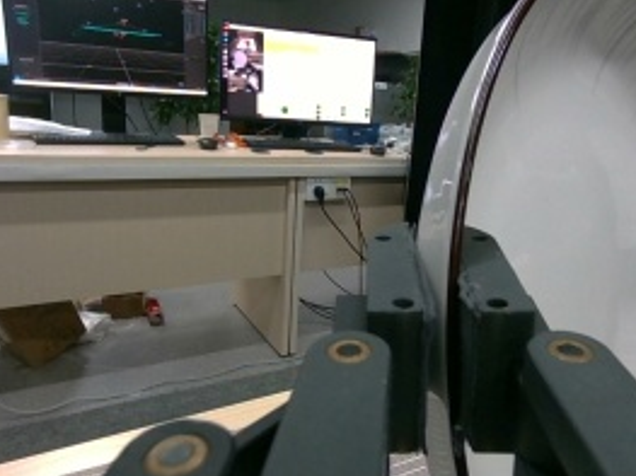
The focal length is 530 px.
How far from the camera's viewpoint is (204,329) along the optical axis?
218.6cm

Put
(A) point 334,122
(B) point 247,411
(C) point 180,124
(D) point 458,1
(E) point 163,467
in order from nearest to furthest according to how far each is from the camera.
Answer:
(E) point 163,467, (B) point 247,411, (D) point 458,1, (A) point 334,122, (C) point 180,124

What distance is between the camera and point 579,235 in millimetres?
180

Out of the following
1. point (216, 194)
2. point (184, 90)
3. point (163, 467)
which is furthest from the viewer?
point (184, 90)

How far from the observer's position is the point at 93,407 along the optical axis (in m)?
1.650

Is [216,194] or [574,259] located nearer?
[574,259]

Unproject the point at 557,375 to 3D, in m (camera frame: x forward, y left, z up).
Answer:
(0.063, -0.030, -0.017)

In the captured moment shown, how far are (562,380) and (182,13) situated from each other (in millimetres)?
2044

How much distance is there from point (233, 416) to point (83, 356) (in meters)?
1.588

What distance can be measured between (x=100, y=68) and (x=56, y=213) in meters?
0.580

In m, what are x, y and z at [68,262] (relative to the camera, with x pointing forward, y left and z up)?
(1.571, 0.693, -0.068)

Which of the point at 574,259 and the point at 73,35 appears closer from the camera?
the point at 574,259

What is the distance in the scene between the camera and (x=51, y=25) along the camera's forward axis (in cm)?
172.8

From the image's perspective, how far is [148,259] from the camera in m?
1.674

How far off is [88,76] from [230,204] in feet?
2.100

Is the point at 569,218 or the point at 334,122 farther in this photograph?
the point at 334,122

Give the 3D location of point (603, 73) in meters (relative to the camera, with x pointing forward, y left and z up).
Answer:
(0.168, -0.098, 0.056)

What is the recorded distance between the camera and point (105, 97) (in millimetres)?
1935

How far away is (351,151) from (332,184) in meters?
0.233

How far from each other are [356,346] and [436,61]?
4.986 ft

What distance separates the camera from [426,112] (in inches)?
60.33

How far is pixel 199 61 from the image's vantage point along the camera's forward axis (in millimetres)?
1951

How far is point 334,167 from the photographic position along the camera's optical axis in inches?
70.84
